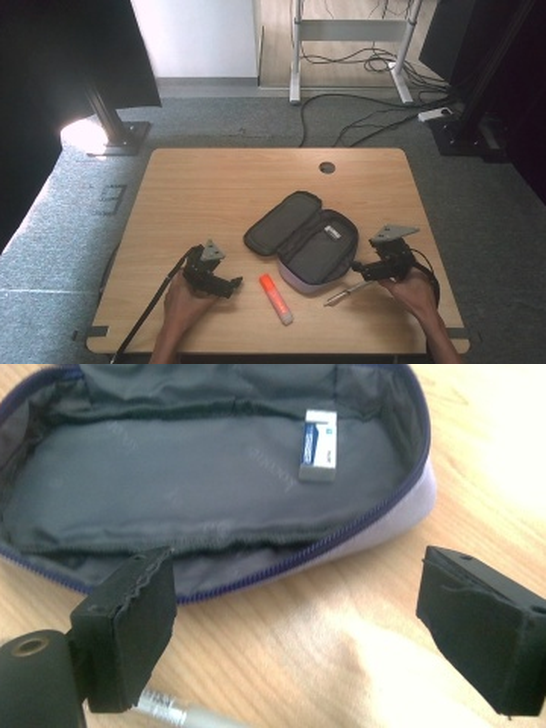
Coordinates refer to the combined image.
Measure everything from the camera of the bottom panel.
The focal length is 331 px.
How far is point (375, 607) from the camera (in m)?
0.150
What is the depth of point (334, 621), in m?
0.147
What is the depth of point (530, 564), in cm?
15.9
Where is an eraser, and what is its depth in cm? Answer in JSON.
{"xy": [319, 445], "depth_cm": 17.0}
